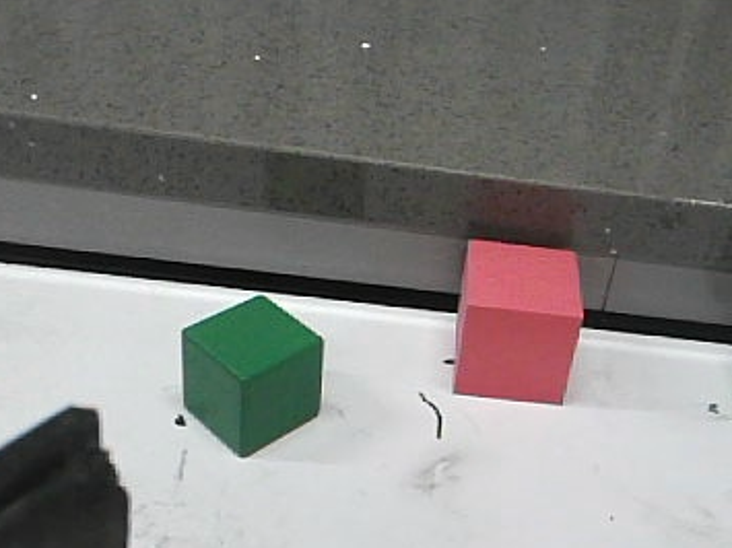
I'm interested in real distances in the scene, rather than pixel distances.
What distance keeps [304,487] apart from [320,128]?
200 millimetres

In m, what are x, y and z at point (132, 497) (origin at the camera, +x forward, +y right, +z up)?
(0.466, -0.103, -0.099)

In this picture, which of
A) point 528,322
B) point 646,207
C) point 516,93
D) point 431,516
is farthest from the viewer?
point 516,93

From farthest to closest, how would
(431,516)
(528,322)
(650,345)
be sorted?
(650,345)
(528,322)
(431,516)

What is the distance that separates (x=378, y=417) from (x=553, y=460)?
9.1 cm

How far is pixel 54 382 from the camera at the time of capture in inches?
20.64

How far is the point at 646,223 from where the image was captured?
0.54 metres

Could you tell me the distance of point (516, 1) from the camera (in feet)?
2.48

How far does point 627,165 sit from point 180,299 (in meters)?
0.26

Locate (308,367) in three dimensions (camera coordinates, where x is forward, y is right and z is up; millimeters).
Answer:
(487, -27, -45)

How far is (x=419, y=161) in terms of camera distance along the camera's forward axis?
1.781 feet

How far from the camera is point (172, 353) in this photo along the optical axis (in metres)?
0.55

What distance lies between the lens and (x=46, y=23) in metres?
0.64

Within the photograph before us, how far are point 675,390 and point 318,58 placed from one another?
0.30 metres

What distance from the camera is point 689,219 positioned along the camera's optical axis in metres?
0.54

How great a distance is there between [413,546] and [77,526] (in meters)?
0.37

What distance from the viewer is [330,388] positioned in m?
0.53

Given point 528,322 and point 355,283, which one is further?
point 355,283

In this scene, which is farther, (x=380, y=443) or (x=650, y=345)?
(x=650, y=345)

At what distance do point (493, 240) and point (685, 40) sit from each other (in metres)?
0.28

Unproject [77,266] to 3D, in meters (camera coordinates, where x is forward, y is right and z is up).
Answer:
(0.607, -0.165, 0.004)

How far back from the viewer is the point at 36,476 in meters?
0.09

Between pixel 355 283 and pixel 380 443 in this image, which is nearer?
pixel 380 443
